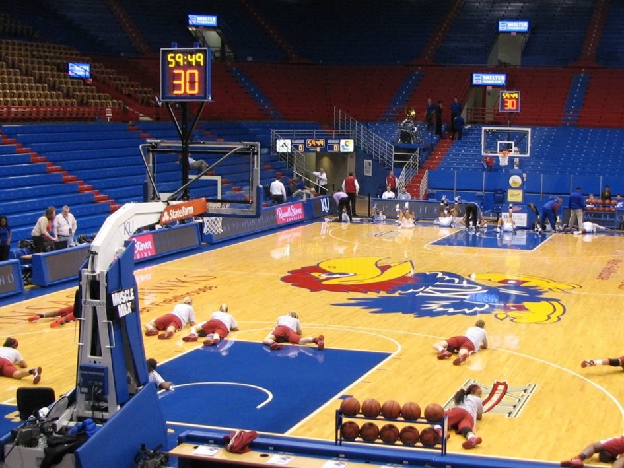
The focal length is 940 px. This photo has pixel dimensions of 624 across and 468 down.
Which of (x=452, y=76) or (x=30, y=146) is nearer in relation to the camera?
(x=30, y=146)

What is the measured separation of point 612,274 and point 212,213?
41.6ft

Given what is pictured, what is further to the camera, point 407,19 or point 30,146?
point 407,19

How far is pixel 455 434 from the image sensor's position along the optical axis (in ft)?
41.3

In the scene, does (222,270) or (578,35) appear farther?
(578,35)

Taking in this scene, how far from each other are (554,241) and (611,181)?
801 centimetres

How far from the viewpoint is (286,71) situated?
4968 cm

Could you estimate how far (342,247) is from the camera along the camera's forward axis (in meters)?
29.1

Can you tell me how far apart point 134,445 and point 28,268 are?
12.4 metres

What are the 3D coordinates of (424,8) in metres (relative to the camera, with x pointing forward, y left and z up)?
(52.95, -6.38, 12.76)

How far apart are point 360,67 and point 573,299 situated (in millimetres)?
30624

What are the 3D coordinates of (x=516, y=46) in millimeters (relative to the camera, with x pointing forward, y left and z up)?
(49023, -10741, 9884)

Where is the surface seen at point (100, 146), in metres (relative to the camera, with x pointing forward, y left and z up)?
(34.46, 7.52, 3.12)

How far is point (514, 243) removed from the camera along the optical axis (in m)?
30.6

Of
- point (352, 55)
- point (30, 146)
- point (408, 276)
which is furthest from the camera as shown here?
point (352, 55)

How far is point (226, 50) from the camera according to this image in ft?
166

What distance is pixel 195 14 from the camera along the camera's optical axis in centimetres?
4928

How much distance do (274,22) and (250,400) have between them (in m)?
41.2

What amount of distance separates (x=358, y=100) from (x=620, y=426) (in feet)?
120

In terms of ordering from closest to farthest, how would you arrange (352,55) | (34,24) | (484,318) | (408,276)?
1. (484,318)
2. (408,276)
3. (34,24)
4. (352,55)

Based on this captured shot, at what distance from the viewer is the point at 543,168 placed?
3938 cm

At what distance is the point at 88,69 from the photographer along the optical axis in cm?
4033

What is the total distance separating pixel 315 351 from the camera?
1729cm
